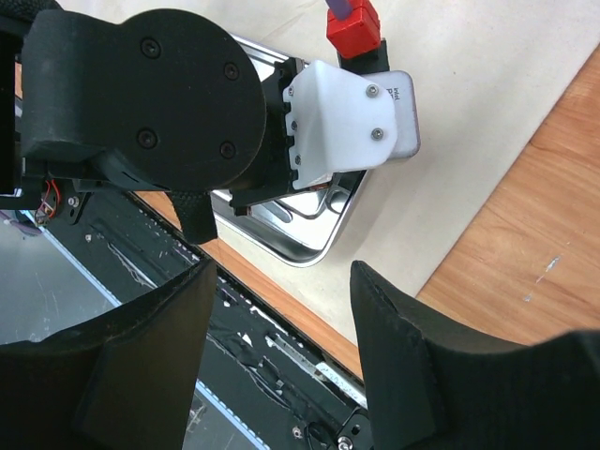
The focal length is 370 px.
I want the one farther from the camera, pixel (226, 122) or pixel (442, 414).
Pixel (226, 122).
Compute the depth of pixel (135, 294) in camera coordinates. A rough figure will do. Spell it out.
Eighteen inches.
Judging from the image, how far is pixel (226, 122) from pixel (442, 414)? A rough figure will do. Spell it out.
Four inches.
